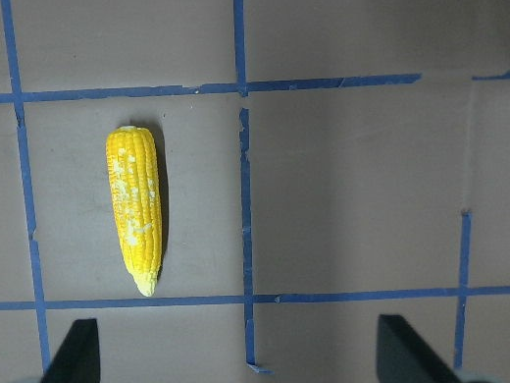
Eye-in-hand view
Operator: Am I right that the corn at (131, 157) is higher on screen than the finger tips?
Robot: yes
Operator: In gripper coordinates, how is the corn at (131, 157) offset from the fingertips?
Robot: 0.080 metres to the left; 0.032 metres up; 0.288 metres forward
